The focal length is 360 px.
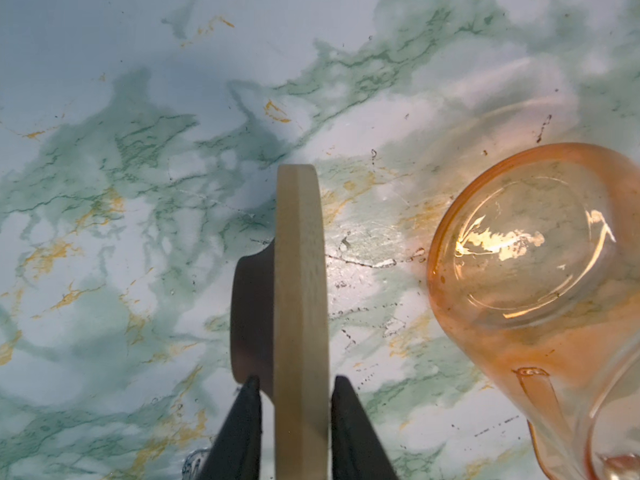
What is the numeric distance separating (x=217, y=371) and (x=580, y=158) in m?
0.20

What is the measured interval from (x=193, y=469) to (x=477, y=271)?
0.635 feet

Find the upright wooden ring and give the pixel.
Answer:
(302, 280)

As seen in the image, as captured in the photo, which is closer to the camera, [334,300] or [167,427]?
[334,300]

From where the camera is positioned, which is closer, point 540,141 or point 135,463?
point 540,141

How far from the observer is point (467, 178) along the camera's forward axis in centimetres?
17.0

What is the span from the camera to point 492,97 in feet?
0.51

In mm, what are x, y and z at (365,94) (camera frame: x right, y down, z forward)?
(19, -59, 149)

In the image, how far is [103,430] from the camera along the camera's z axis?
0.708 feet

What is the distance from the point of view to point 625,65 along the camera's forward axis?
0.503 ft

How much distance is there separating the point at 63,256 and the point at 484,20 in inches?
8.35

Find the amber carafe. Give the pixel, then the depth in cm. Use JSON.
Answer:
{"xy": [536, 269], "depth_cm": 19.2}

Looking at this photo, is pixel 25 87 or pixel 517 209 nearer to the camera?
pixel 25 87

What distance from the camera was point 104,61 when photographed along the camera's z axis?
0.13 metres

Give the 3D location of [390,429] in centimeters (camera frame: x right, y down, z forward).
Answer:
(4.0, 10.2, 23.2)

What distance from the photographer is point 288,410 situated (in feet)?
0.28

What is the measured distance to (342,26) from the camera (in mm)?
136

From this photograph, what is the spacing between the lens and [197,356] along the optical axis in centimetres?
19.9

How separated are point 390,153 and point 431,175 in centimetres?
2.2
